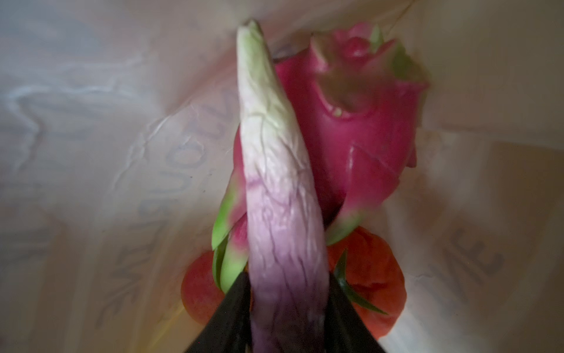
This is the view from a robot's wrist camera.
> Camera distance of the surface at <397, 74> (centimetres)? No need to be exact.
About 7 centimetres
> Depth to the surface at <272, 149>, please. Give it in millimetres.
About 65 millimetres
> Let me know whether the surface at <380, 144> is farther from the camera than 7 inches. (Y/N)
N
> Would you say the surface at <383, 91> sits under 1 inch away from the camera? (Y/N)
N
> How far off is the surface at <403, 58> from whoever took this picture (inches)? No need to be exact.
About 3 inches
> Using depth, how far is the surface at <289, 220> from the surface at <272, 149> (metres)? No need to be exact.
About 0.02 metres
